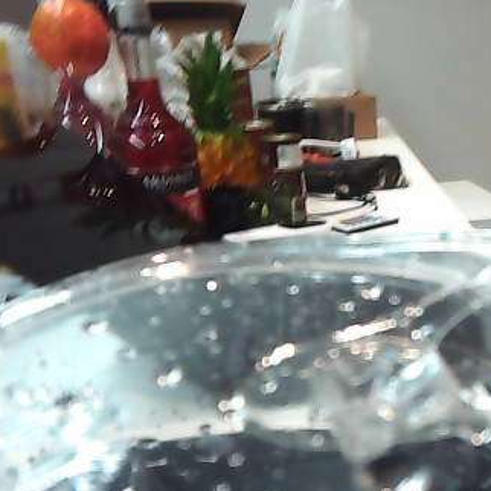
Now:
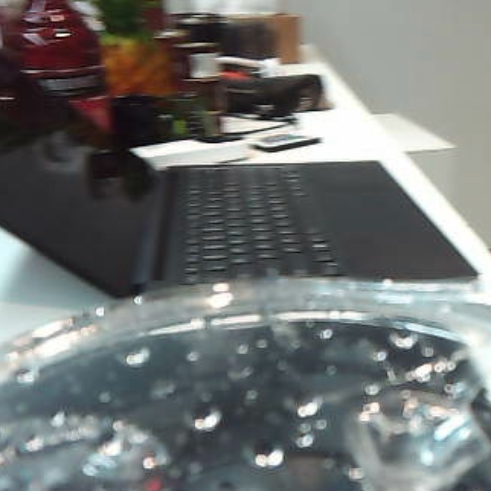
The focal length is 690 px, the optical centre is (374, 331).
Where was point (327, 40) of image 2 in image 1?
[401, 115]
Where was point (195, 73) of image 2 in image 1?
[283, 165]
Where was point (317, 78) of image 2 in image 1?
[396, 159]
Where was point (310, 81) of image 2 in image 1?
[388, 162]
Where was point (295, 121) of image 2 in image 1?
[372, 200]
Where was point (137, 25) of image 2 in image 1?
[227, 120]
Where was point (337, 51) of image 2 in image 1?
[411, 123]
